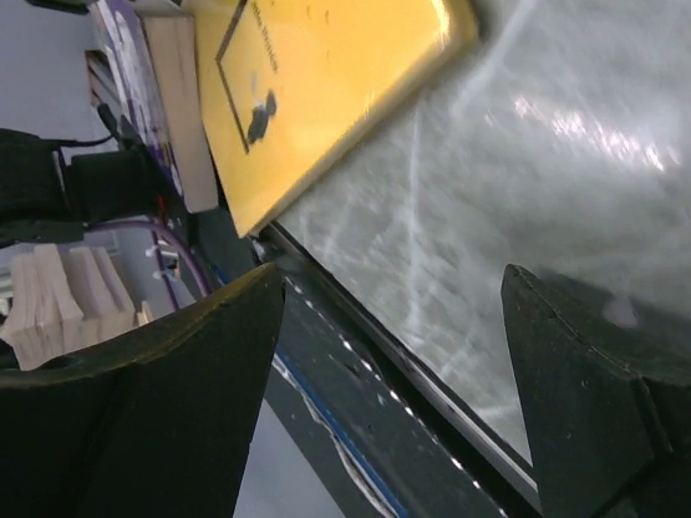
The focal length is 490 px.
Input: Determine the axial distance between the fingertips and the yellow book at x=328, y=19.
Output: 9.2 cm
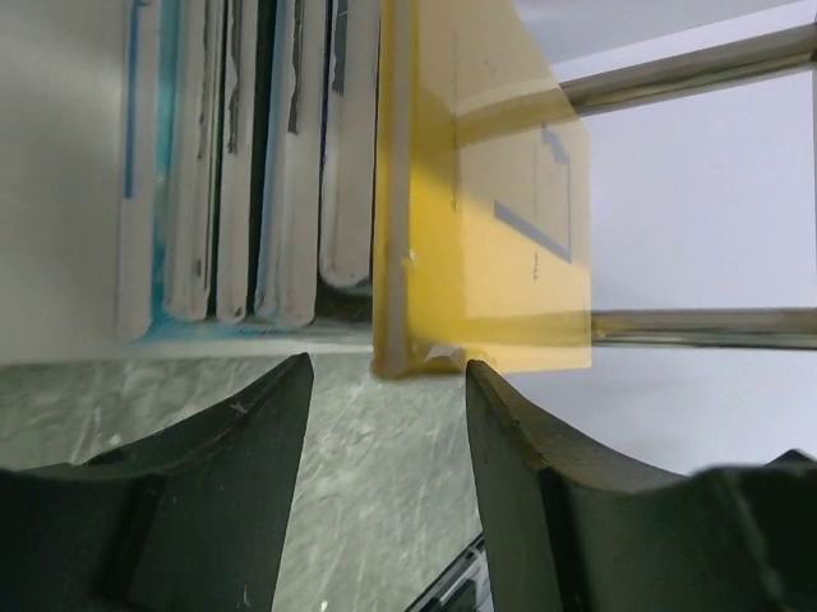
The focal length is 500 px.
Input: Determine the axial distance between the fingertips and the yellow book.
Output: 5.9 cm
